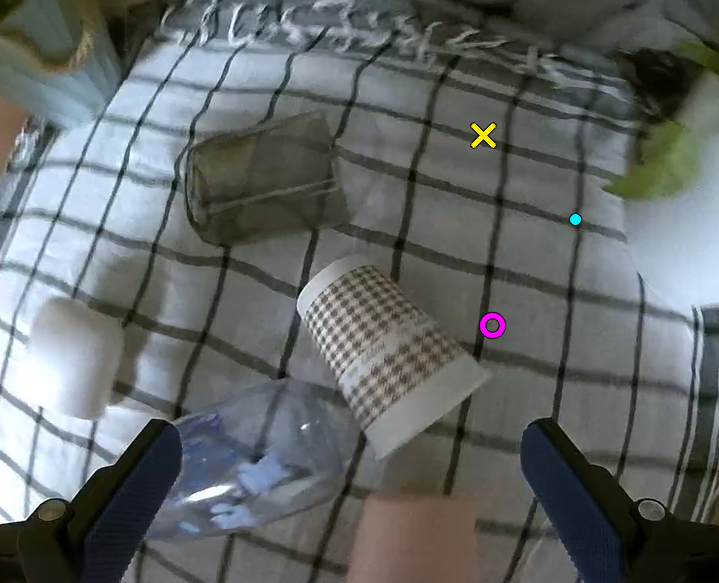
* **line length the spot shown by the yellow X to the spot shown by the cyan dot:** 93 mm
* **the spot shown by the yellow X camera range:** 288 mm
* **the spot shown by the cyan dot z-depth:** 267 mm
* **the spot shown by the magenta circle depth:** 250 mm
